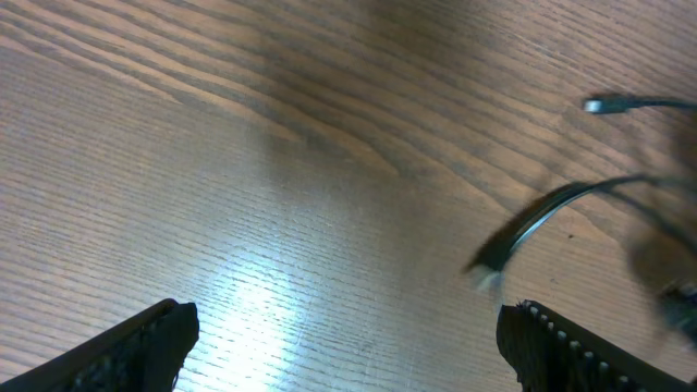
What is the depth value of point (x=363, y=38)?

8.4 inches

Estimate the distance that separates point (x=339, y=294) and point (x=412, y=222).

2.5 inches

Does the gap between the lens and point (x=412, y=222) exceed 6 inches? (Y/N)

Y

Say how far point (x=524, y=101) is from point (x=371, y=306).

6.4 inches

Compute the norm of the vector from point (x=17, y=293) to point (x=179, y=70).

6.3 inches

Point (x=524, y=101) closer than 5.7 inches to the lens? (Y/N)

N

How far away from the viewer does point (x=371, y=306) sit?

8.8 inches

How far is point (x=179, y=70) from me, looking through this camera?

8.0 inches

